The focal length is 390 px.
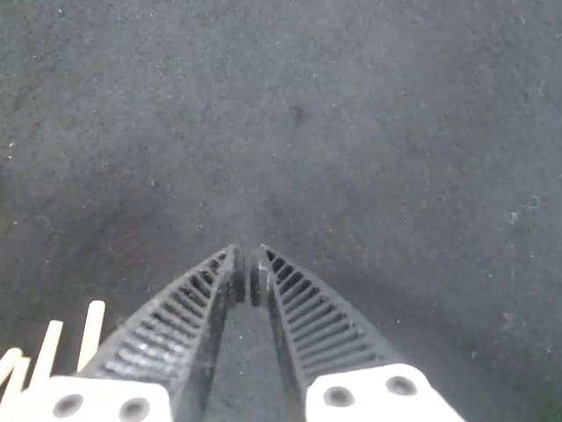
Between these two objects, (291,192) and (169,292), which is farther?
(291,192)

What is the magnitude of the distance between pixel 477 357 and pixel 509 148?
80mm

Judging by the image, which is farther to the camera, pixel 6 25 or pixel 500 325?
pixel 6 25

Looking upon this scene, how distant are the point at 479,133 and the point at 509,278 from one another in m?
0.06

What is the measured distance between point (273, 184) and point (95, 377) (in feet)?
0.33

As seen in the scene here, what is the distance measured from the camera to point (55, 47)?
19.2 cm

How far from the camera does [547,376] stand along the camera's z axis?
0.14 metres

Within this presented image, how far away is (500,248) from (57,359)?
176 millimetres

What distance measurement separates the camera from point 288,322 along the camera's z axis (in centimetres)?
9.7

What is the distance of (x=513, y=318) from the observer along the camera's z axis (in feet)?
0.46

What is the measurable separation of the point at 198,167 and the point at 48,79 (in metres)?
0.09

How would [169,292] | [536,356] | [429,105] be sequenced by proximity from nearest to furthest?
[169,292], [536,356], [429,105]

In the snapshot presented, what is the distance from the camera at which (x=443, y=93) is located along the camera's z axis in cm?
16.3

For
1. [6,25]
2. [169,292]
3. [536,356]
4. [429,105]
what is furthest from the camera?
[6,25]

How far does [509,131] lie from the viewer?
15.6 cm

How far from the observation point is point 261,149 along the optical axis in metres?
0.17

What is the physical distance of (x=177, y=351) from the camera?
86 mm

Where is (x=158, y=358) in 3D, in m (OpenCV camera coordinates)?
(-0.027, 0.031, 0.084)

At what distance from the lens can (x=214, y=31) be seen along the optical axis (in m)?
0.18

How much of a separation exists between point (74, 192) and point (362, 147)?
126 mm

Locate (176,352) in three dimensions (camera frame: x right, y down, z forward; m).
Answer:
(-0.024, 0.030, 0.085)

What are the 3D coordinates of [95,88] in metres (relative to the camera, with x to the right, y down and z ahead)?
(-0.090, -0.057, 0.184)
